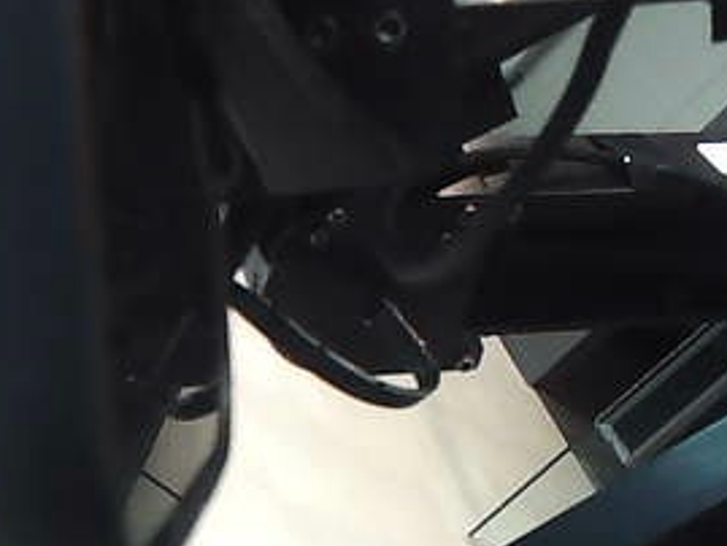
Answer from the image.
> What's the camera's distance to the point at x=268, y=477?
242.3 centimetres
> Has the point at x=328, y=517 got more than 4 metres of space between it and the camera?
no
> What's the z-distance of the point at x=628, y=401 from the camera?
359.7 centimetres
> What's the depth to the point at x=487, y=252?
31.7 centimetres
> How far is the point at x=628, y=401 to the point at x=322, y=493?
135.2 centimetres
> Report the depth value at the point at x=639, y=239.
33.5 centimetres
